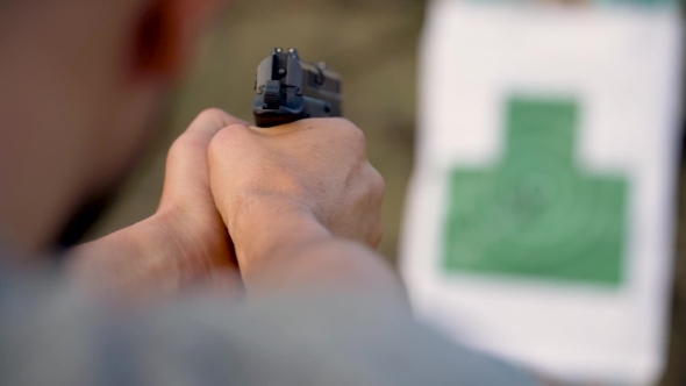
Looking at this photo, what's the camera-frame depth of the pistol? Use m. Estimated at 0.648 metres.
